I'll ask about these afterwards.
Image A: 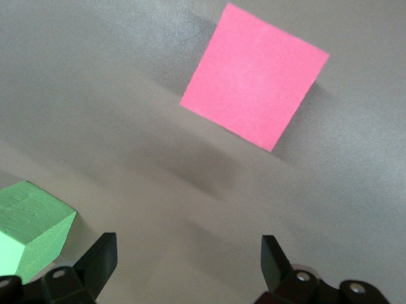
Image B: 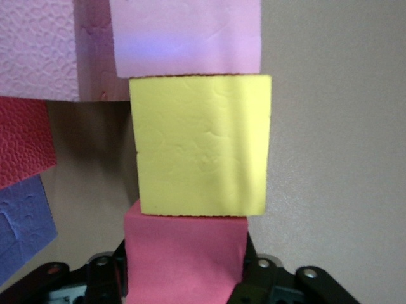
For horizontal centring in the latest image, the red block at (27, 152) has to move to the right.
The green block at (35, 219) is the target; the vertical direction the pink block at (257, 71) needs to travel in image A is down.
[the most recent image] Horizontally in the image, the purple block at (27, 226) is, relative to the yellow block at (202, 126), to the left.
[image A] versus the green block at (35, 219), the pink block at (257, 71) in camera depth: closer
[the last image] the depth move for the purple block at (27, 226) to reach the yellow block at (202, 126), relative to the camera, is closer
